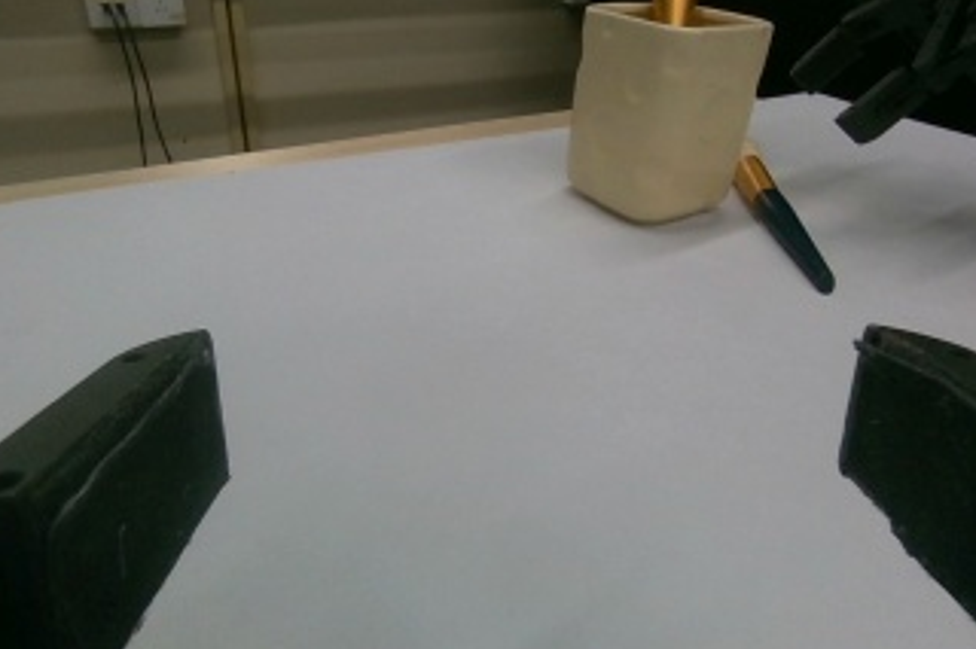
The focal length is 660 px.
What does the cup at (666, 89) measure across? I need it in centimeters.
9.5
